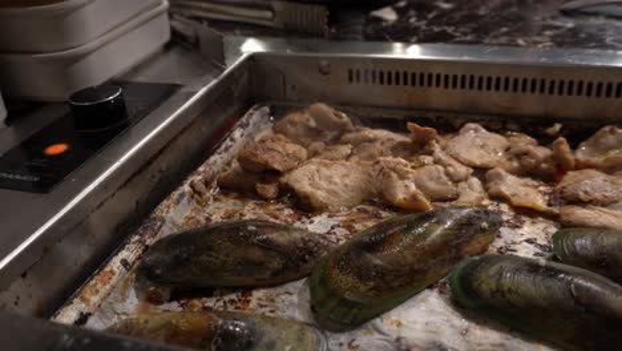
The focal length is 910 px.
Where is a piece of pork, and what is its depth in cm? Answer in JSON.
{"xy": [332, 184], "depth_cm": 64.0}
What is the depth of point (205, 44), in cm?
75.6
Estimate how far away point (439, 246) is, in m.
0.557
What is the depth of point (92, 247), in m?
0.567
